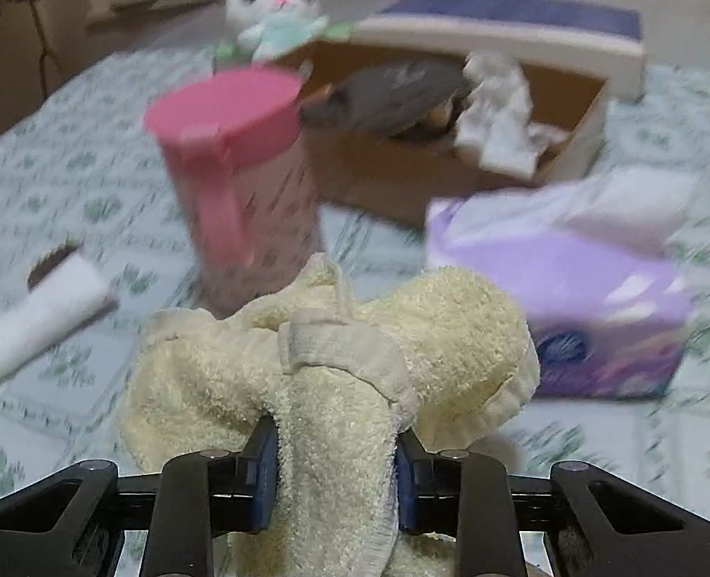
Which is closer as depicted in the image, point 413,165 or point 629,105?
point 413,165

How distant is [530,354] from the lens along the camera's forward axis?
0.532 ft

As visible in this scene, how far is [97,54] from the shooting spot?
1.664 m

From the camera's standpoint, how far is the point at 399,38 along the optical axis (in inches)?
24.18

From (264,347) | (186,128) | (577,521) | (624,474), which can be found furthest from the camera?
(186,128)

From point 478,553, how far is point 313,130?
36.2 cm

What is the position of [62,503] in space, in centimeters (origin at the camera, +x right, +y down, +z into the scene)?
(-4.8, 3.6, 7.6)

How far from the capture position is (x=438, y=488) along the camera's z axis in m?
0.094

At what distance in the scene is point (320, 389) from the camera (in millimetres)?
123

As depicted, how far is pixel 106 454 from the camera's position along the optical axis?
0.272 meters

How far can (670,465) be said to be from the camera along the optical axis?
0.747 feet

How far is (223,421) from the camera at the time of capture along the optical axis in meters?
0.132

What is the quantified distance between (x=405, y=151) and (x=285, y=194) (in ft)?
0.308

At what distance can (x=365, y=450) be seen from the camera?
112 millimetres

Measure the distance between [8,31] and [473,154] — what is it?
5.372ft

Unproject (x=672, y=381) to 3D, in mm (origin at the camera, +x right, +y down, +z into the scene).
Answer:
(178, 51, 265)

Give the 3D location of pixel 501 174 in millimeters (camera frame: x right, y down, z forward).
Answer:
(89, -69, 319)

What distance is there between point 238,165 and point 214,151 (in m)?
0.016

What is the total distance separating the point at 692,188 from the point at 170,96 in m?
0.300

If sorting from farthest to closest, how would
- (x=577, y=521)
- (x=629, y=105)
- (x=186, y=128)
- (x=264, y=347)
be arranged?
(x=629, y=105) → (x=186, y=128) → (x=264, y=347) → (x=577, y=521)

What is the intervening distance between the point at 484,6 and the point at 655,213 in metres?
0.563

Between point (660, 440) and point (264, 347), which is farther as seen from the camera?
point (660, 440)

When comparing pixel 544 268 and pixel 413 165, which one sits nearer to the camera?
pixel 544 268
